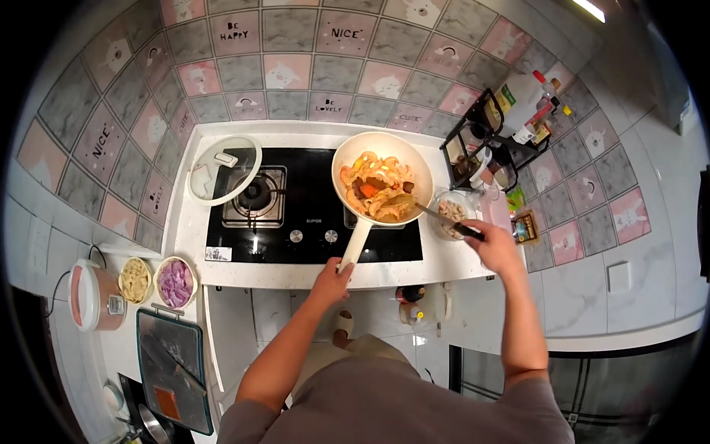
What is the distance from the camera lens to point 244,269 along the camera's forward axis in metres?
0.637

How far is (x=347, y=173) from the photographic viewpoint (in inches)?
27.44

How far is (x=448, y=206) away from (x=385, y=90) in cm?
48.1

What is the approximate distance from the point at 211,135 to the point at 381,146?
0.666 metres

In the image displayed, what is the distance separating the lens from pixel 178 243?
2.041ft

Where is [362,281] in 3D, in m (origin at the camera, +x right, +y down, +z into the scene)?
(0.022, 0.183, 0.705)

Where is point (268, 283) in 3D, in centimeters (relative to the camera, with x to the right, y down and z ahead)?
(-26.2, 18.6, 65.5)

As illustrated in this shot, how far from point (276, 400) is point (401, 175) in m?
0.715

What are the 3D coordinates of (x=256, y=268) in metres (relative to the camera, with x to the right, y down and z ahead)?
(-0.299, 0.141, 0.654)

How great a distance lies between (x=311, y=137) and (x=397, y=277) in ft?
1.973

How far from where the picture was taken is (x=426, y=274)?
2.448 feet

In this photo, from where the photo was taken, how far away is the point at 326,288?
459 mm

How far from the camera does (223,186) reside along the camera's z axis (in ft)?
2.197

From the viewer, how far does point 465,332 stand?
1.314 m

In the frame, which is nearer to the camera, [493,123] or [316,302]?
[316,302]

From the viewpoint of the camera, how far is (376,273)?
722 millimetres

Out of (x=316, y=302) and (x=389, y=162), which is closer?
(x=316, y=302)

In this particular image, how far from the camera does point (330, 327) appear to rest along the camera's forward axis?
1.317 meters

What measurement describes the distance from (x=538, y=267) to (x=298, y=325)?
916 mm

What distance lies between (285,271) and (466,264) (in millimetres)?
647
